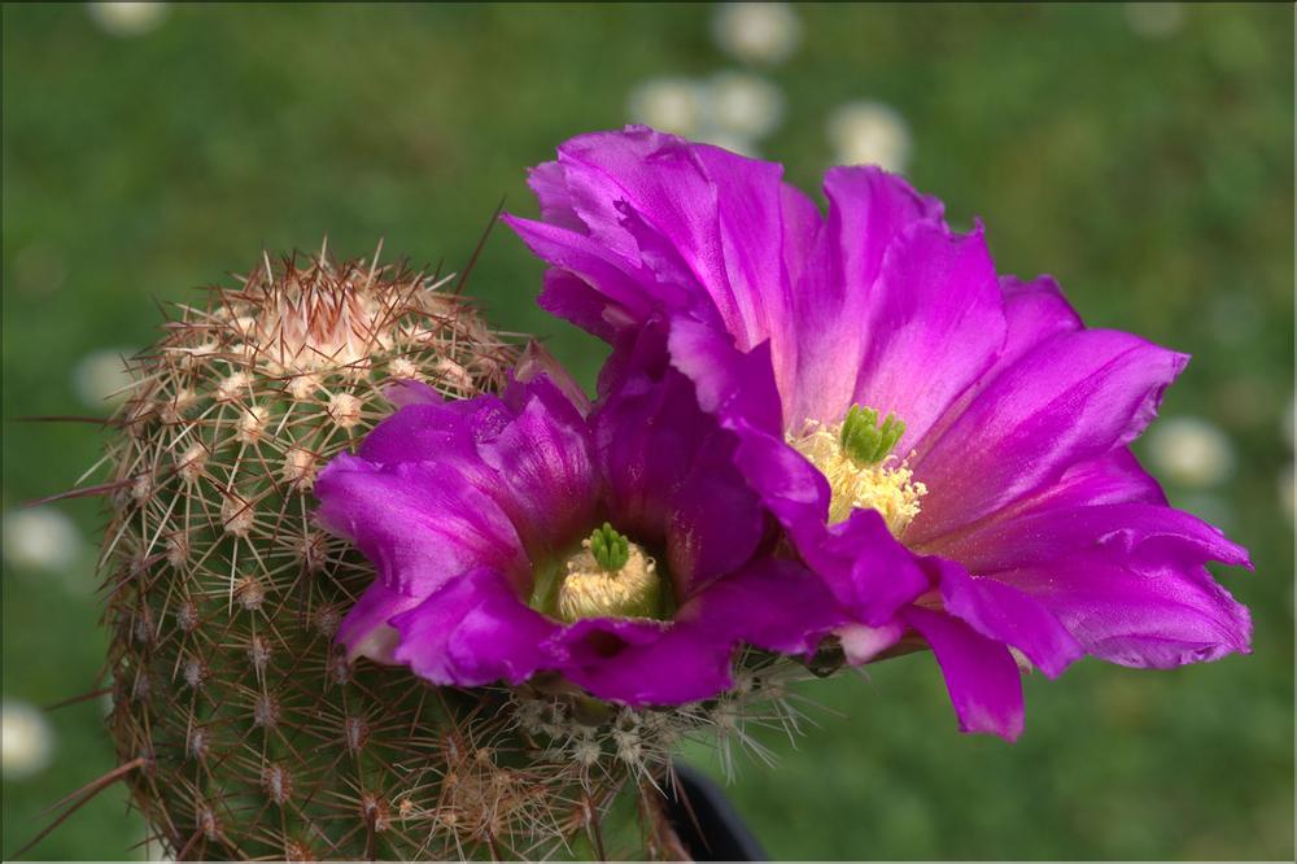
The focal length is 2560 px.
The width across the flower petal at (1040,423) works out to 1 cm.
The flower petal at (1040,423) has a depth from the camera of 26 cm.
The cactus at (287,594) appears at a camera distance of 26 cm.
